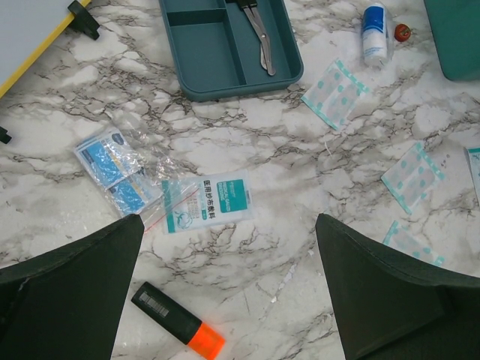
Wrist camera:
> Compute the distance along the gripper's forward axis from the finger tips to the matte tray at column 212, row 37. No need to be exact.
approximately 30 centimeters
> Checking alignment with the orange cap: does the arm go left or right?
left
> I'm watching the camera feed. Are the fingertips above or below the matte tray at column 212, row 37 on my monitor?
below
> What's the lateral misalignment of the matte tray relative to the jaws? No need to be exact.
left: 3 centimeters
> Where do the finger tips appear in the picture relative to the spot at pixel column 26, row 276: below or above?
above
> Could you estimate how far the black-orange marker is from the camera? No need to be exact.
approximately 30 centimeters
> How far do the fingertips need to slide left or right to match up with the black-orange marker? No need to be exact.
left: 6 centimeters
